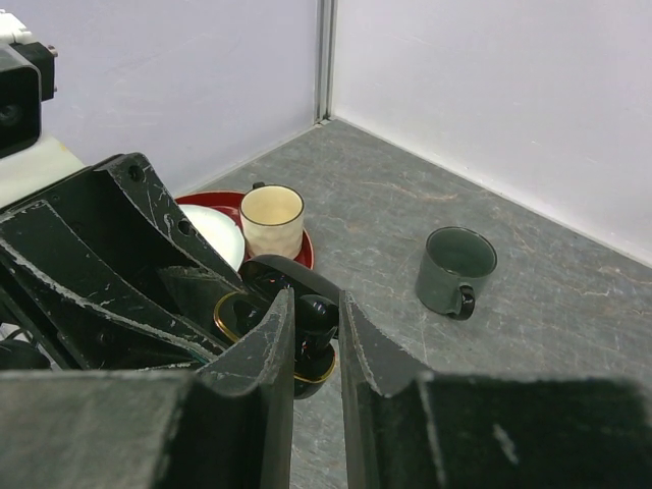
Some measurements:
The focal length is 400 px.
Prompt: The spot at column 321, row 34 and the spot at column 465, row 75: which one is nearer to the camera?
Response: Of the two, the spot at column 321, row 34 and the spot at column 465, row 75, the one nearest the camera is the spot at column 465, row 75.

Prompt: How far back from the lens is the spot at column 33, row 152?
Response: Relative to the camera, the spot at column 33, row 152 sits at a depth of 16.5 centimetres.

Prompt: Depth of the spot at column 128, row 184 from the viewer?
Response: The depth of the spot at column 128, row 184 is 17.3 centimetres.

